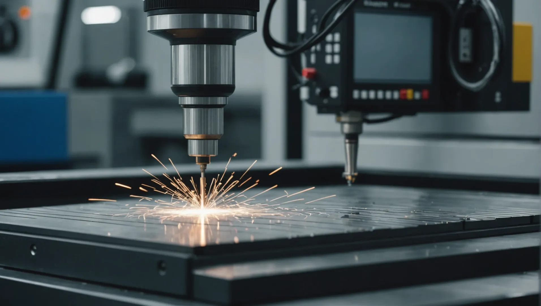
The scene depth at the control panel screen near (x=392, y=48) is 2.8 m.
As the crow flies, the yellow panel marker near (x=522, y=52) to the electrode nozzle near (x=350, y=142) is 0.5 m.
From the control panel screen near (x=392, y=48) to the point at (x=475, y=184) it is 0.4 m.
The estimated distance from the point at (x=412, y=184) to the point at (x=435, y=20) is 0.4 m.
From where the picture was taken, the electrode nozzle near (x=350, y=142) is about 2.8 m away.
The yellow panel marker is at a depth of 2.9 m.
The camera is separated from the point at (x=435, y=20) by 2.8 m.
